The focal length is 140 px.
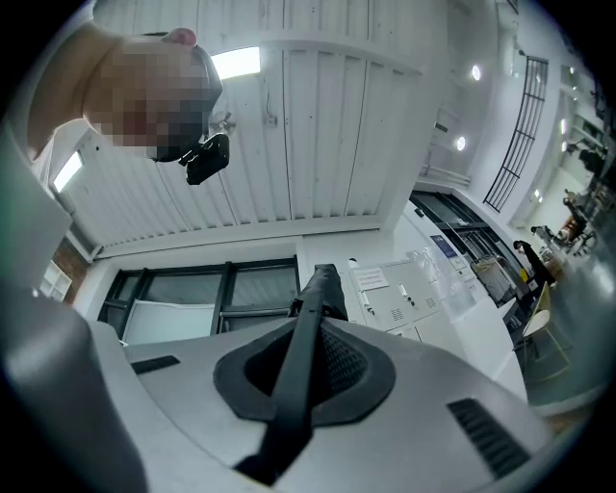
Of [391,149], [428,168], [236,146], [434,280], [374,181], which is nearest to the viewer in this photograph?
[434,280]

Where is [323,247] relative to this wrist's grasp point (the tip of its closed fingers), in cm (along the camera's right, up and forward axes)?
(18.8, 2.1, 161.7)

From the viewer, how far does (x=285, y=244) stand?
176.7 cm

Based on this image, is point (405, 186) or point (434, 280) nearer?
point (434, 280)

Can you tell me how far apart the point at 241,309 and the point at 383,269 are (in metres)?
1.431

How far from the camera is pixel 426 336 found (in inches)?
24.14

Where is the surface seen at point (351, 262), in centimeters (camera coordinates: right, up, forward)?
(31.6, -12.6, 103.6)

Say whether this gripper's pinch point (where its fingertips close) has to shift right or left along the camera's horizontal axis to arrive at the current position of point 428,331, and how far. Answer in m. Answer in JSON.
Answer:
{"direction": "right", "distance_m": 0.713}

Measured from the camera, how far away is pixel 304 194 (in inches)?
64.81

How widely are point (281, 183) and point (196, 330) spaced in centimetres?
190.9

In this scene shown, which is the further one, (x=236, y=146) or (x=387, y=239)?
(x=387, y=239)

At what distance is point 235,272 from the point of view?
6.178ft

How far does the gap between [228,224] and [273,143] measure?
1162 millimetres

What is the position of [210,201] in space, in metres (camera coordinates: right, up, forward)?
(-1.167, 0.517, 1.489)

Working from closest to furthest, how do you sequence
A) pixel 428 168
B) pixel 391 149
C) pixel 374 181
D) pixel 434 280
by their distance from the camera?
pixel 434 280
pixel 391 149
pixel 374 181
pixel 428 168

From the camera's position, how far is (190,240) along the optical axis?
5.419ft

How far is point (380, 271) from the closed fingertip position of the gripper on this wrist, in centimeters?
98.7

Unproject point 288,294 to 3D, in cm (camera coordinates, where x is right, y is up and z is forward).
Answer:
(-25.2, -60.3, 172.3)

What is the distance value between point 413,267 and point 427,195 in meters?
4.521

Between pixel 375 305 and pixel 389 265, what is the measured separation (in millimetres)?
350

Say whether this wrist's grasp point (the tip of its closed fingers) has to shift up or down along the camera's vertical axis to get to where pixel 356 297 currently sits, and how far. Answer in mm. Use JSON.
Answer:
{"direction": "down", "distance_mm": 257}

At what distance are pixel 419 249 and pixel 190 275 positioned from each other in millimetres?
2874

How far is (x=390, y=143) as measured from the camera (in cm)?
129.0

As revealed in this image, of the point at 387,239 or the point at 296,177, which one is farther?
the point at 387,239

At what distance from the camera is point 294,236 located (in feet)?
5.920

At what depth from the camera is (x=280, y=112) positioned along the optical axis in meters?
0.991

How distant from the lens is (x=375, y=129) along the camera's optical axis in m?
1.177
